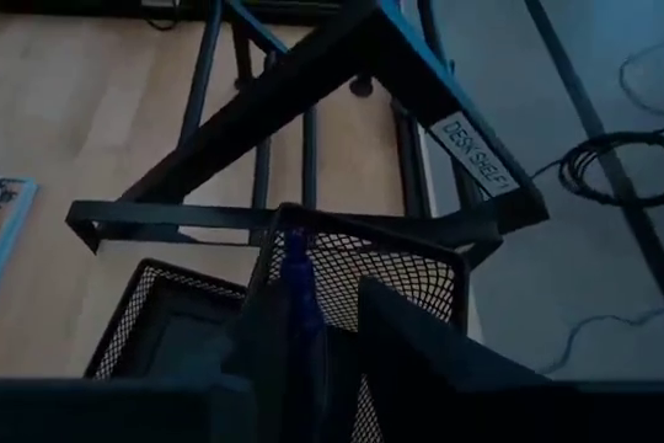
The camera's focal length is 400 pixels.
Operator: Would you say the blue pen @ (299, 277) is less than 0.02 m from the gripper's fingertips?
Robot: Yes
